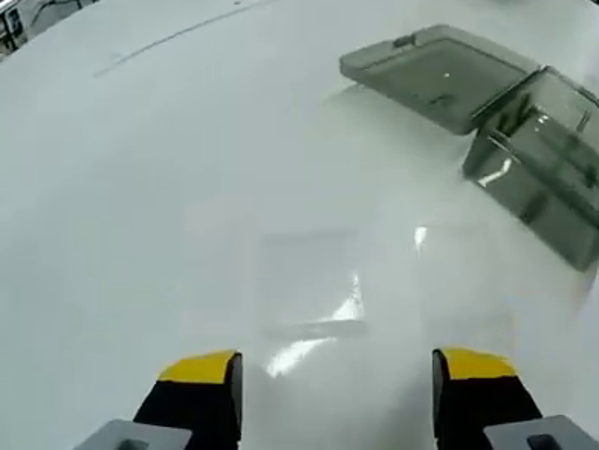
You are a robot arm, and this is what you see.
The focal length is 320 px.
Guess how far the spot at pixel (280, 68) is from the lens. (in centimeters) 27.6 centimeters
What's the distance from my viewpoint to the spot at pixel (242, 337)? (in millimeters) 149 millimeters
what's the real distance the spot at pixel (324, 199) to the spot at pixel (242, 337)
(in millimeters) 91 millimeters
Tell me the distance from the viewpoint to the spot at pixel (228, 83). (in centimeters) 26.6 centimeters
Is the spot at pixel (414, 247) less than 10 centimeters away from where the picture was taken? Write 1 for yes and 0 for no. 0
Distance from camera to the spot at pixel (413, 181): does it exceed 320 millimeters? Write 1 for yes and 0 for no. 0
